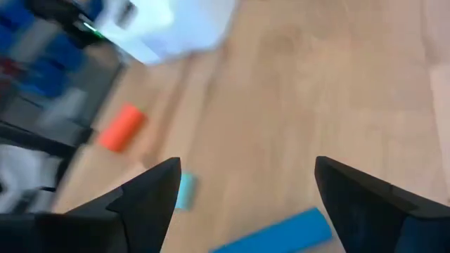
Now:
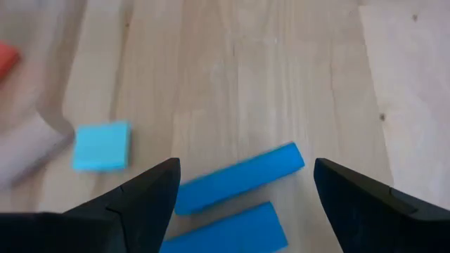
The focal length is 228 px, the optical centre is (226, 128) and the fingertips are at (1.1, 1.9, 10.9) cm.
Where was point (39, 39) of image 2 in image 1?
[159, 104]
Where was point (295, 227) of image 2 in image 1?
out of view
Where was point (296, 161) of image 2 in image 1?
[322, 230]
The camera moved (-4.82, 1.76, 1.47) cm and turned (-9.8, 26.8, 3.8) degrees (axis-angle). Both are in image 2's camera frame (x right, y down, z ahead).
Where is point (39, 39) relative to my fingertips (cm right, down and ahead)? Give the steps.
In image 1: (159, 104)
Lens distortion: small
With the camera's turn undone = (159, 104) rotated by (9.8, -26.8, -3.8) degrees = (2, 59)
Shift in x = 2 - 39 = -37 px
Pixels from centre = 2 - 226 = -224 px
Depth = (focal length · move right - pixels from centre · move ahead) / shift = (228 · (-4.82) - (-224) · 1.47) / (-37) = (-1098.96 - (-329.28)) / (-37) = -769.68 / (-37) = 20.8 cm
Right of the camera ≈ -17.3 cm
Down from the camera ≈ -8.2 cm
From the fingertips = (right, down, depth) - fingertips = (-17.3, -8.2, 20.8) - (1.1, 1.9, 10.9) = (-18.4, -10.1, 9.9) cm
Between the fingers? no
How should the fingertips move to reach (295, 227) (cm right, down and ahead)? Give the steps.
In image 1: out of view, so can't triangulate
Depth by eye ≈ 13.4 cm
Right of the camera = (x - centre x) · depth / focal length = (295 - 226) · 13.4 / 228 = 4.1 cm
Down from the camera = (y - centre y) · depth / focal length = (227 - 128) · 13.4 / 228 = 5.8 cm
From the fingertips = (right, down, depth) - fingertips = (4.1, 5.8, 13.4) - (1.1, 1.9, 10.9) = (3.0, 3.9, 2.5) cm
Between the fingers? no
